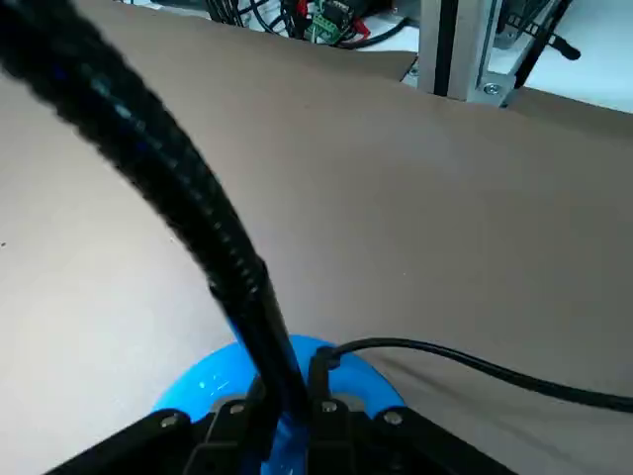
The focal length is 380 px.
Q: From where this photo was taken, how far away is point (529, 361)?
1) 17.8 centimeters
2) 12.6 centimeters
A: 1
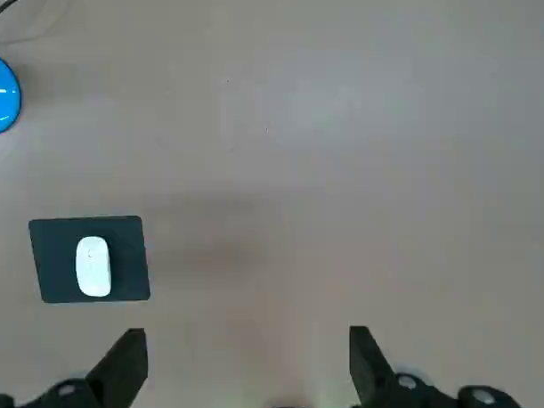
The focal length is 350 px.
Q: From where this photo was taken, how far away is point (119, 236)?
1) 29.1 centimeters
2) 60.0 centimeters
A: 2
